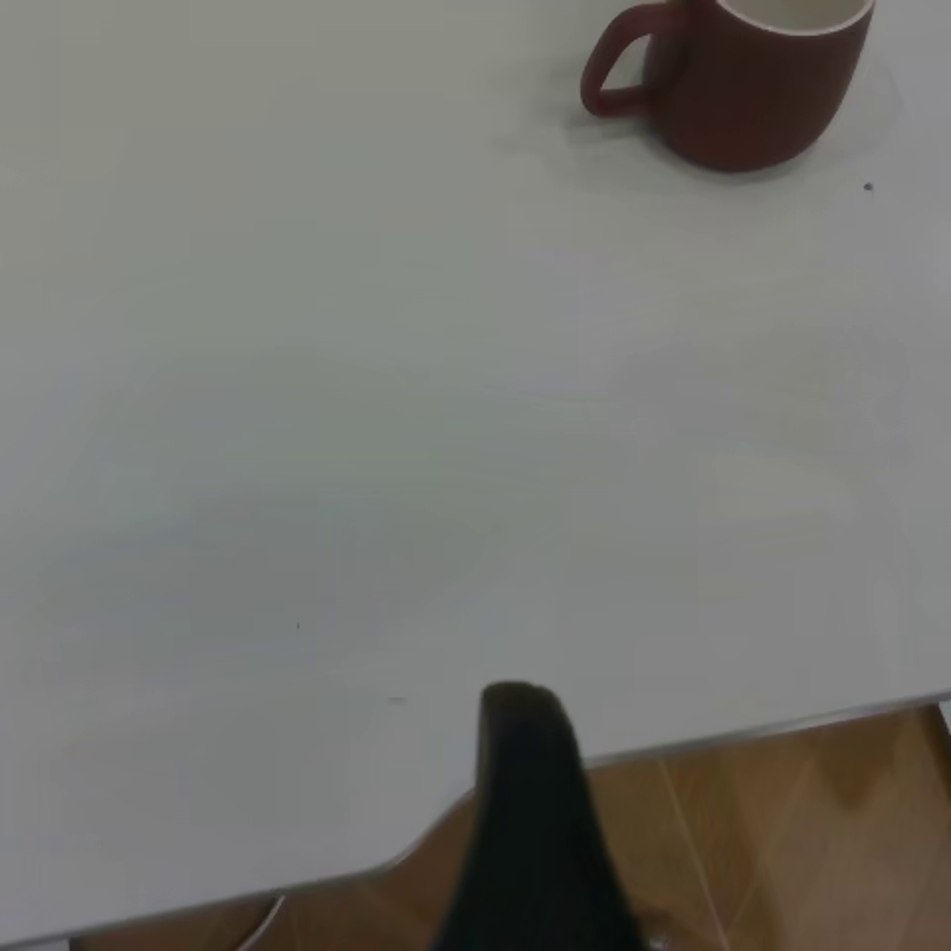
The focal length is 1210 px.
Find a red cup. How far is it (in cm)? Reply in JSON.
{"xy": [745, 78], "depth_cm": 54.1}
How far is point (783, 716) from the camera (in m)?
0.479
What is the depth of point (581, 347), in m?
0.551
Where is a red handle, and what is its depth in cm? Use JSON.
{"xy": [605, 58], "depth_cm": 56.8}
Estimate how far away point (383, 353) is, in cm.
54.9
